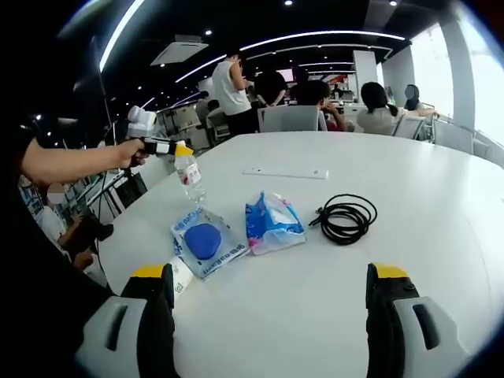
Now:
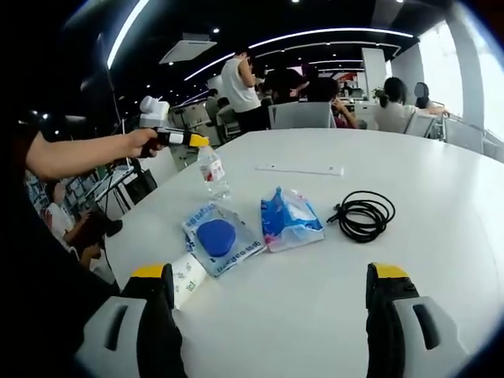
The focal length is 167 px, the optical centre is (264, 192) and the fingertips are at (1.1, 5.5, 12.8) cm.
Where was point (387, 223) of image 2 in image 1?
[369, 225]
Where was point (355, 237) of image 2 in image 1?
[337, 240]
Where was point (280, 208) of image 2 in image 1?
[263, 212]
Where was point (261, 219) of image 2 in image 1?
[246, 223]
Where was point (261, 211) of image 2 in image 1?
[245, 215]
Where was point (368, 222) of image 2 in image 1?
[351, 225]
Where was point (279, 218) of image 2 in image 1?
[262, 222]
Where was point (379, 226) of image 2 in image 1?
[361, 228]
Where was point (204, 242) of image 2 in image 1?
[191, 246]
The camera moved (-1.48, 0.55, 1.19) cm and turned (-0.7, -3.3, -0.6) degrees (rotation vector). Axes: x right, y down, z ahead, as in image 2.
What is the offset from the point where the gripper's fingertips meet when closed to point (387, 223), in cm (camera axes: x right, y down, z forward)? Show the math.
Same point in image 1: (369, 225)
Lens distortion: too large to triangulate
Estimated depth: about 25.5 cm
Right of the camera: about 23.7 cm
Down from the camera: about 6.1 cm
Offset = (right, down, depth) - fingertips = (23.7, 6.1, 25.5) - (1.1, 5.5, 12.8) = (22.6, 0.6, 12.7) cm
Between the fingers? no
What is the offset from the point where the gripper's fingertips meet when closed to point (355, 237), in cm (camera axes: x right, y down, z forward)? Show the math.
Same point in image 1: (337, 240)
Lens distortion: too large to triangulate
Estimated depth: about 26.4 cm
Right of the camera: about 16.6 cm
Down from the camera: about 8.3 cm
Offset = (right, down, depth) - fingertips = (16.6, 8.3, 26.4) - (1.1, 5.5, 12.8) = (15.5, 2.8, 13.6) cm
Between the fingers? no
